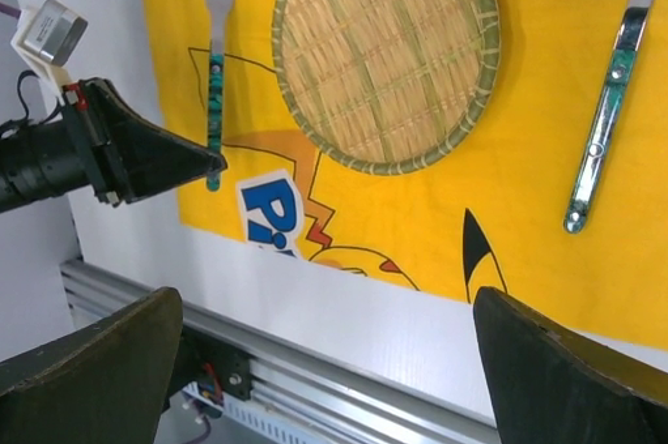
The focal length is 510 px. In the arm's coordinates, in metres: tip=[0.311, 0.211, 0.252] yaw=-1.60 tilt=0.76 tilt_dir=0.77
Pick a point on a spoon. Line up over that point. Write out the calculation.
Spoon: pixel (615, 75)
Going straight down, the gripper lands at: (536, 146)
Error right in the picture ~ 0.039 m
Error up in the picture ~ 0.048 m
Picture right, in the arm's axes = (cos(yaw), sin(yaw)) = (cos(-1.60), sin(-1.60)) = (-0.029, -1.000)
Picture up, in the arm's axes = (-sin(yaw), cos(yaw)) = (1.000, -0.029)
Move = error right * picture right + error up * picture up = 0.039 * (-0.029, -1.000) + 0.048 * (1.000, -0.029) = (0.047, -0.040) m
New position = tip + move = (0.311, 0.211) + (0.047, -0.040) = (0.358, 0.171) m
Length of the move = sqrt(0.047**2 + (-0.040)**2) = 0.062 m
Already lined up (within 0.02 m)? 0.062 >= 0.02, so no
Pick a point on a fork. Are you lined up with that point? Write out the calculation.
Fork: pixel (217, 47)
Going straight down, the gripper lands at: (536, 146)
Error right in the picture ~ -0.280 m
Error up in the picture ~ 0.053 m
Picture right, in the arm's axes = (cos(yaw), sin(yaw)) = (cos(-1.60), sin(-1.60)) = (-0.029, -1.000)
Picture up, in the arm's axes = (-sin(yaw), cos(yaw)) = (1.000, -0.029)
Move = error right * picture right + error up * picture up = -0.280 * (-0.029, -1.000) + 0.053 * (1.000, -0.029) = (0.061, 0.278) m
New position = tip + move = (0.311, 0.211) + (0.061, 0.278) = (0.372, 0.489) m
Length of the move = sqrt(0.061**2 + 0.278**2) = 0.285 m
Lined up (within 0.02 m)? 0.285 >= 0.02, so no
